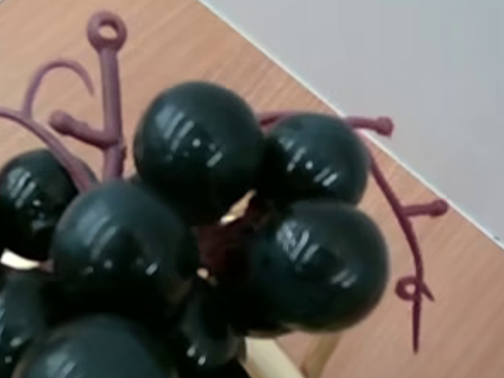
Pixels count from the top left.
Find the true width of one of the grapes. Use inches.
0.8 in
